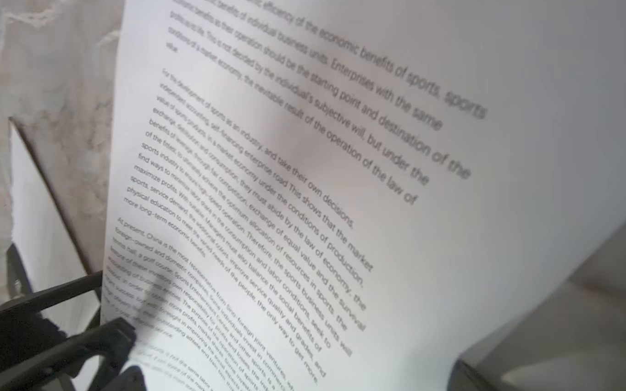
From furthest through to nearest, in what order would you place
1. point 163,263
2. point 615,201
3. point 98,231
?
point 98,231 > point 163,263 > point 615,201

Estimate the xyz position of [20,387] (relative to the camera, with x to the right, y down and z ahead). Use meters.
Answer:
(-0.121, 0.074, 0.118)

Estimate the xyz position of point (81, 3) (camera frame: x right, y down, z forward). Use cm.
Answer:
(-14.8, -11.5, 19.2)

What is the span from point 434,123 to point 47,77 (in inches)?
12.19

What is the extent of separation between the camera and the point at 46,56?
24.1 centimetres

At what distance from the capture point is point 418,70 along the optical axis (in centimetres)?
8.7

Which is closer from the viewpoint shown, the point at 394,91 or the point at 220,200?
the point at 394,91

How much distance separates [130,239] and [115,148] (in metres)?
0.057

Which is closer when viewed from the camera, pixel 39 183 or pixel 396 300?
pixel 396 300

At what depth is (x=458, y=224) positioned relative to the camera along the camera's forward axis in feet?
0.289

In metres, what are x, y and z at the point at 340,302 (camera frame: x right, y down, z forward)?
(0.010, 0.038, 0.116)

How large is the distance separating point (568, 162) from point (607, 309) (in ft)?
0.108

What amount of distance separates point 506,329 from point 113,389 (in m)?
0.106

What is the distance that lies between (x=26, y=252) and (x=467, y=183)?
53.9cm

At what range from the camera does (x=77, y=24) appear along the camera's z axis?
201 millimetres

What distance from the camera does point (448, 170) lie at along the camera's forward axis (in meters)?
0.087

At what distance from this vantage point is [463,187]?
0.086 meters

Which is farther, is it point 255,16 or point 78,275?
point 78,275

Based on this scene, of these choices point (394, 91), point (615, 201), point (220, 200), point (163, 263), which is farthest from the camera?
point (163, 263)

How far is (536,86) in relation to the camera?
0.243ft

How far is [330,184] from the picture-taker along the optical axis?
110 millimetres

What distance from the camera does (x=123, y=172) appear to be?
19.6cm
